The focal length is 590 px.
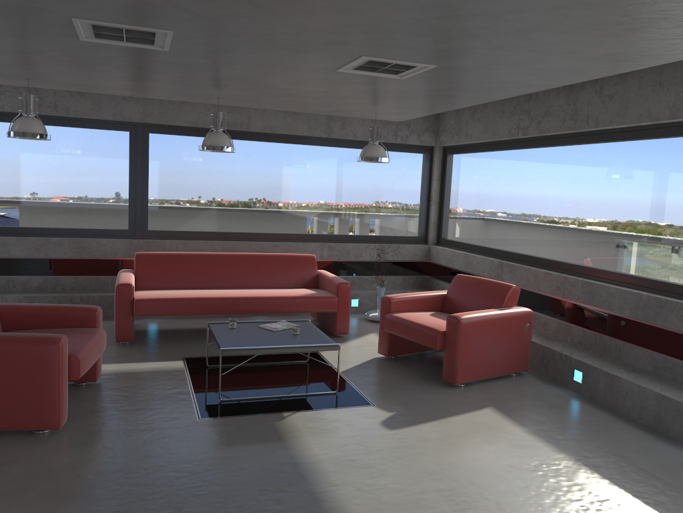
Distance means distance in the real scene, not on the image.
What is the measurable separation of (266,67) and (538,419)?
350 cm

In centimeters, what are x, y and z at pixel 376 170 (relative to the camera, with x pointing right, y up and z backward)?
(52, 127, -878)

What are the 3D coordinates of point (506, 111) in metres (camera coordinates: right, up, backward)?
(2.01, 1.77, -7.20)

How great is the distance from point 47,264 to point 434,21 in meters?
6.07

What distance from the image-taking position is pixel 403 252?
8920 mm

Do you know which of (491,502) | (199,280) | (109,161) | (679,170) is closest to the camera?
(491,502)

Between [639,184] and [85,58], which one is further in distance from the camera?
[639,184]

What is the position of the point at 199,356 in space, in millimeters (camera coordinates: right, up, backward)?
(-1432, -1007, -5976)

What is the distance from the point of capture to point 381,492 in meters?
3.46

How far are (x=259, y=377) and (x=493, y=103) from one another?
4523 mm

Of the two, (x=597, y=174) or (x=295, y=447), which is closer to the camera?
(x=295, y=447)

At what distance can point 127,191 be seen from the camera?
7.69 meters

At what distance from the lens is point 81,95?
724 centimetres

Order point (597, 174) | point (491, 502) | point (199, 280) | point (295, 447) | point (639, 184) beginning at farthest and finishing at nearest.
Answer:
point (199, 280)
point (597, 174)
point (639, 184)
point (295, 447)
point (491, 502)

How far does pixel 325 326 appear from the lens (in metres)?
7.29

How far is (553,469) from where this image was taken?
3.87 meters

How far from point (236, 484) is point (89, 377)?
2.12m

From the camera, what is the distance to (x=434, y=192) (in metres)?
8.96

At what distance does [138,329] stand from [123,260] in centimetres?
116

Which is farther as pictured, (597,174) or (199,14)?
(597,174)

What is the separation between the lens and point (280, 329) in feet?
17.9

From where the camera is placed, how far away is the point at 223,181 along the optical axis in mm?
8066

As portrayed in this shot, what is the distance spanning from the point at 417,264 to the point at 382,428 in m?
4.84
